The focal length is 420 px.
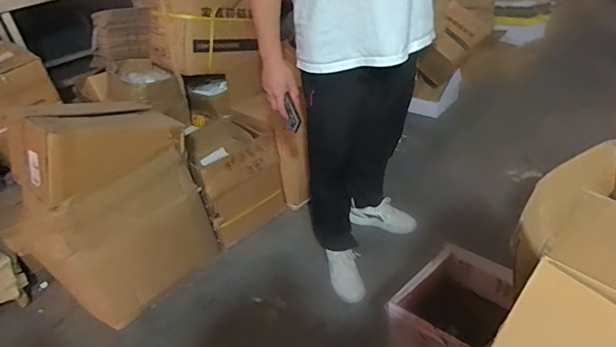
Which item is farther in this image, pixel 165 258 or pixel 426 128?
pixel 426 128

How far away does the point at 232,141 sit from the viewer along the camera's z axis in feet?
6.118

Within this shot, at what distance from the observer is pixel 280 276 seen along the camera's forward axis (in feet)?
5.115

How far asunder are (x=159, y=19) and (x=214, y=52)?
0.238 meters

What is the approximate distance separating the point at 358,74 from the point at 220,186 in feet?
2.186

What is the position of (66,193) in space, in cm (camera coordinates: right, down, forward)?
(-66.8, 5.6, 117.3)

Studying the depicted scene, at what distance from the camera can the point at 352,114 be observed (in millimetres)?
1349

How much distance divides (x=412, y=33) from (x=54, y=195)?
3.519 ft

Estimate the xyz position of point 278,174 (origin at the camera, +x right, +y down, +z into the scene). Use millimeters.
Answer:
(-121, 4, 1740)

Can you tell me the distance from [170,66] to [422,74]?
1.377 m

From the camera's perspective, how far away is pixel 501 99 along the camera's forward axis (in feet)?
6.968

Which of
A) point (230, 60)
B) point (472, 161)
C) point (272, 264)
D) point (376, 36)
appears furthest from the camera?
point (472, 161)

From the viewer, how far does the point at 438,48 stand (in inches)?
90.10

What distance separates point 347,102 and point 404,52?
0.268 m

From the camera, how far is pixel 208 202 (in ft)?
5.176

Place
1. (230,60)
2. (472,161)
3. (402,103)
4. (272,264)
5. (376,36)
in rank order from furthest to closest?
(472,161), (230,60), (272,264), (402,103), (376,36)

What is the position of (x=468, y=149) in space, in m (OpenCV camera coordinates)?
(0.849, -0.126, 2.238)

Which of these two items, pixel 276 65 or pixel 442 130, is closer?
pixel 276 65

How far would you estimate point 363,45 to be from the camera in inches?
42.09

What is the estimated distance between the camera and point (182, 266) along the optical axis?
1.553 m

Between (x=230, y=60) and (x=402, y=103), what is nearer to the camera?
(x=402, y=103)

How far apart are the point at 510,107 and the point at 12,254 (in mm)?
2297

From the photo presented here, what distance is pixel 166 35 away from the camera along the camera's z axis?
1685 millimetres
